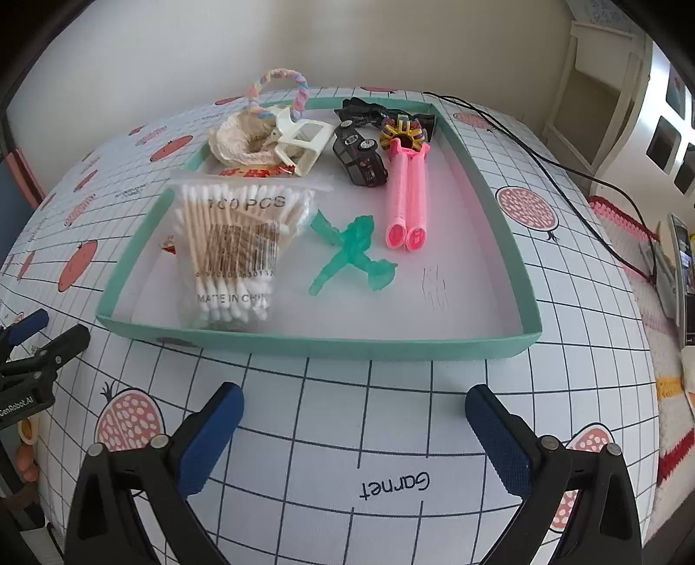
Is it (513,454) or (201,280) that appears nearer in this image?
(513,454)

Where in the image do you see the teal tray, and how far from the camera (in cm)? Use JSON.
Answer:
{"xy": [313, 345], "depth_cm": 10.7}

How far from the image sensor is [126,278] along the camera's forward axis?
0.130 meters

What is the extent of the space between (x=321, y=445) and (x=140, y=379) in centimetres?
11.4

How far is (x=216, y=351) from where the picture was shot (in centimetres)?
12.8

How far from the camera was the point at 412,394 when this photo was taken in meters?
0.117

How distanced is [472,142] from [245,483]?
0.368 metres

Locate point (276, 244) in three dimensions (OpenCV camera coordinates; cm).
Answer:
(-3.4, -2.8, 11.7)

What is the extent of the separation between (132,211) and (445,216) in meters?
0.298

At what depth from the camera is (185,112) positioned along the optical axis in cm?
37.9

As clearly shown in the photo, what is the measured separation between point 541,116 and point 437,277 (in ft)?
1.782

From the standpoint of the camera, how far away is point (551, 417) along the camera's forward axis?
0.345ft

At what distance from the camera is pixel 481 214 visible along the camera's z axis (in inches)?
6.27

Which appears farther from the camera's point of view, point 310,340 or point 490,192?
point 490,192

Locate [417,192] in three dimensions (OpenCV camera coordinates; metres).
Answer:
(0.043, -0.072, 0.155)

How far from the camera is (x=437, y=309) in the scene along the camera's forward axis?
13.6 centimetres

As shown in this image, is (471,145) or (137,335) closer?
(137,335)

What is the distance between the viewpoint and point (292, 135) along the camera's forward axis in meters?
0.177
